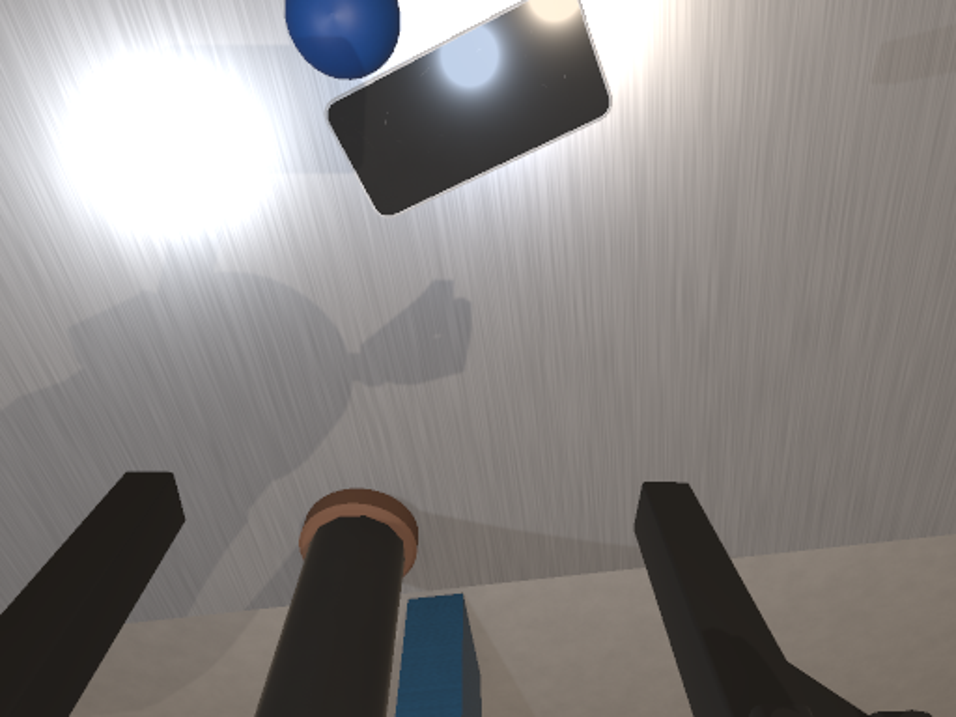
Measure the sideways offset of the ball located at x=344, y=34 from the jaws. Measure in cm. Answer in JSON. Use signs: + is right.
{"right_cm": -4.6}

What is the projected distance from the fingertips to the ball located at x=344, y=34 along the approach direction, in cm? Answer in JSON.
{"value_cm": 22.4}

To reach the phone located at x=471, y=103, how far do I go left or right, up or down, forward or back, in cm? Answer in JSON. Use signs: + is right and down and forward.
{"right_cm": 1.0, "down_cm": -4.2, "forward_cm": 26.9}

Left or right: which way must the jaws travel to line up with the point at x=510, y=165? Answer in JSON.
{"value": "right"}

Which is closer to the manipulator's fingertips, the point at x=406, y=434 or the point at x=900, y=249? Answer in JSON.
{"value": "point at x=406, y=434"}

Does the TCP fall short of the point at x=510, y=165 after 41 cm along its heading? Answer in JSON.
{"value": false}

